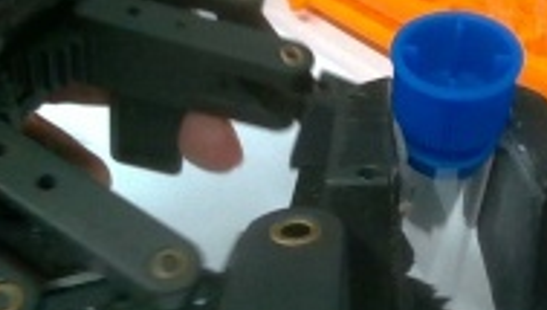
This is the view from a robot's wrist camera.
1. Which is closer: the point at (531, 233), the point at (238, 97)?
point at (531, 233)
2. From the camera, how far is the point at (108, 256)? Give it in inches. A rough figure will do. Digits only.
4
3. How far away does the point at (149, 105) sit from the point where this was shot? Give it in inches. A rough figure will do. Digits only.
7
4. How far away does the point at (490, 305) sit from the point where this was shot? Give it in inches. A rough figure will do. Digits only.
9
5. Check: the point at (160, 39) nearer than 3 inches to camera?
no
